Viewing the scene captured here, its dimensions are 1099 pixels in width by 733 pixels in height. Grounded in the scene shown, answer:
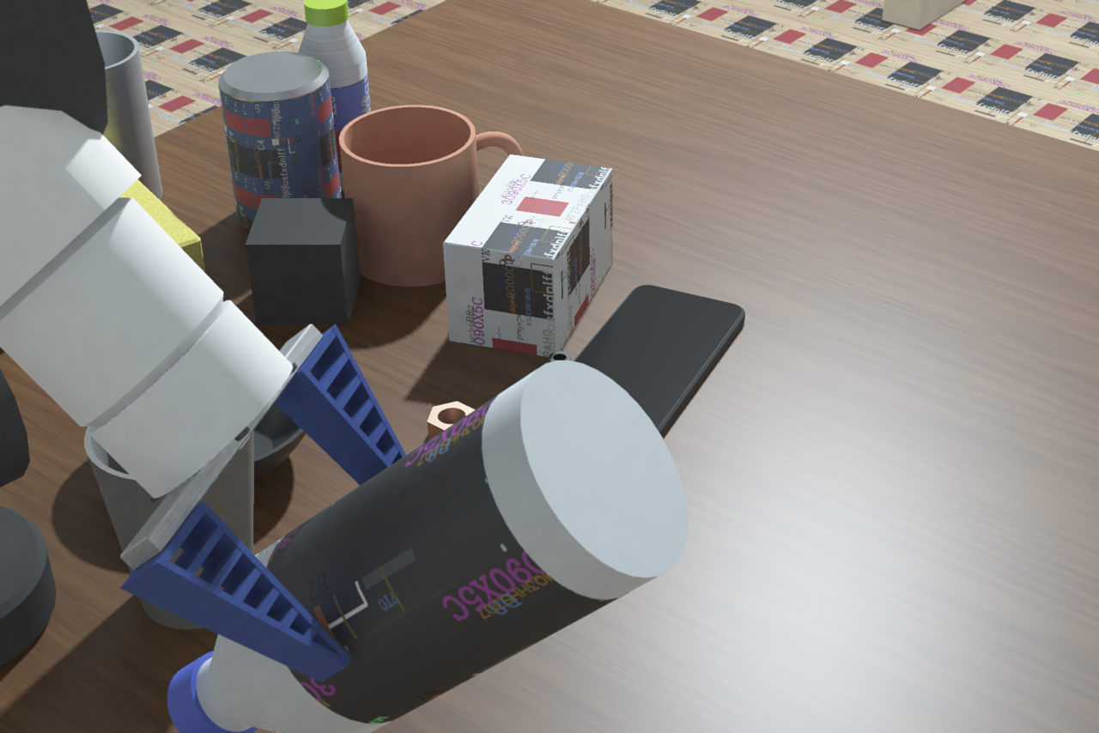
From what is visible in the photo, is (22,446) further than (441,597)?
Yes

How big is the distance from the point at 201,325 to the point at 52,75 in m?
0.08

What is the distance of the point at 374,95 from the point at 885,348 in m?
0.51

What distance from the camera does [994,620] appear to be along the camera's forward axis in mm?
917

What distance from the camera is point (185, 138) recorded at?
1.39 metres

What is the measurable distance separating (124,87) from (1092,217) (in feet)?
2.19

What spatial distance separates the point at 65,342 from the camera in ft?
1.63

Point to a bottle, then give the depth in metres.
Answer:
(458, 558), 0.491 metres

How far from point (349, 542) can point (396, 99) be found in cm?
95.7

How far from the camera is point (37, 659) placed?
2.990 feet

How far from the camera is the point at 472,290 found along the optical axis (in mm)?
1116

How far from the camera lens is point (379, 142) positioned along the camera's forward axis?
1.23m

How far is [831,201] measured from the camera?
1.28m

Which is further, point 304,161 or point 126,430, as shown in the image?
point 304,161

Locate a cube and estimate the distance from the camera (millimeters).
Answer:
(303,261), 1137 millimeters

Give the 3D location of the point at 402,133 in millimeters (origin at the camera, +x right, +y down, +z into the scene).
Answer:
(-100, -158, 1232)

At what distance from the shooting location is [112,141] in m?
1.25

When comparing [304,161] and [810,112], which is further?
[810,112]

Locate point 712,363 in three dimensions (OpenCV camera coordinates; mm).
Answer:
(99, -2, 1109)
